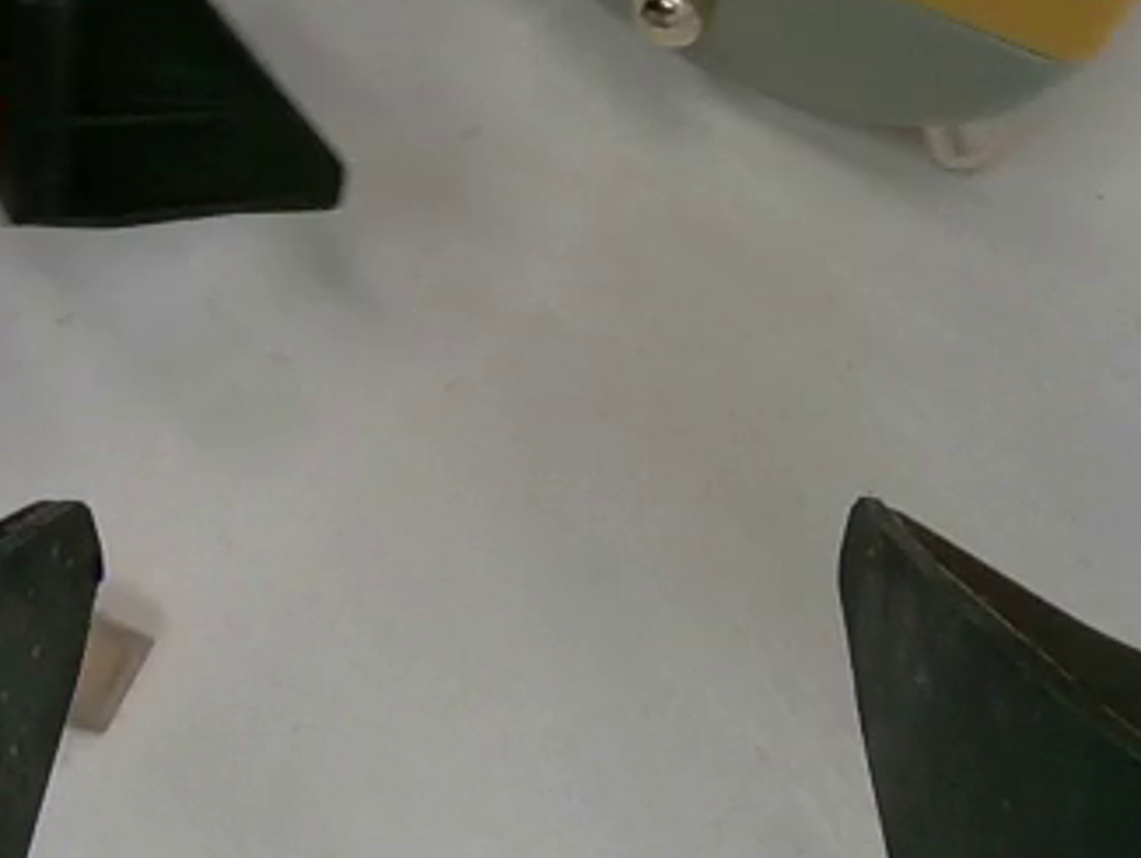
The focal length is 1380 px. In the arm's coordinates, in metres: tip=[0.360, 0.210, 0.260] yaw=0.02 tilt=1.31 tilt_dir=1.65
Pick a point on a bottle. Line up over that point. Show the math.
Bottle: pixel (113, 670)
Spot straight below the gripper: (673, 808)
Error right in the image ≈ -0.162 m
Error up in the image ≈ 0.039 m
Image right, in the arm's axes = (cos(yaw), sin(yaw)) = (cos(0.02), sin(0.02)) = (1.000, 0.020)
Image up, in the arm's axes = (-sin(yaw), cos(yaw)) = (-0.020, 1.000)
Move = error right * image right + error up * image up = -0.162 * (1.000, 0.020) + 0.039 * (-0.020, 1.000) = (-0.163, 0.036) m
Target = tip + move = (0.360, 0.210) + (-0.163, 0.036) = (0.197, 0.246) m
Length of the move = sqrt((-0.163)^2 + 0.036^2) = 0.167 m
Lined up before the move (within 0.02 m)? 0.167 >= 0.02, so no
